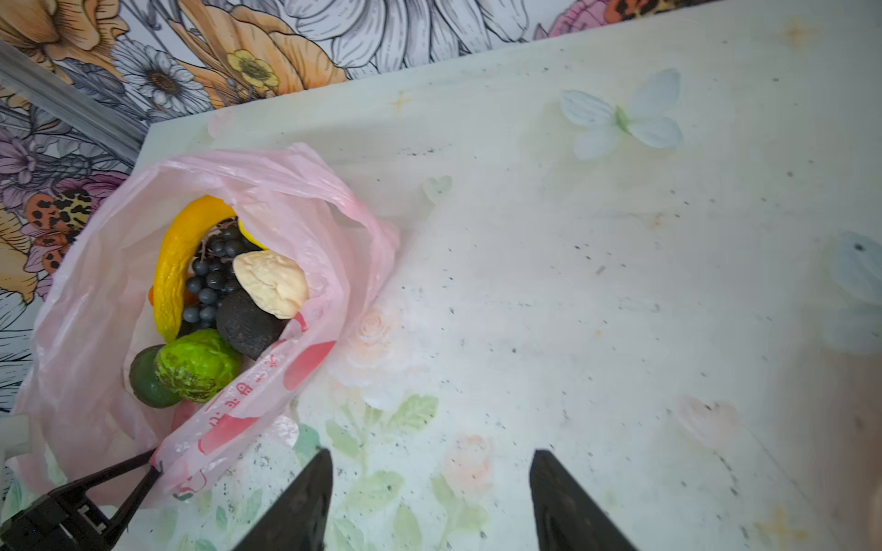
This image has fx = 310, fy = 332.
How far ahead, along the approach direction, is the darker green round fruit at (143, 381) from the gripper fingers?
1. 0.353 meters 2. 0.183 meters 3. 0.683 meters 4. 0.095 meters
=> 2
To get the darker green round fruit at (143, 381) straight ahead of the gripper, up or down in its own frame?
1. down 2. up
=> 1
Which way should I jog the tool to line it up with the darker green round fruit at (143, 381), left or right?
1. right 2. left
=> 2
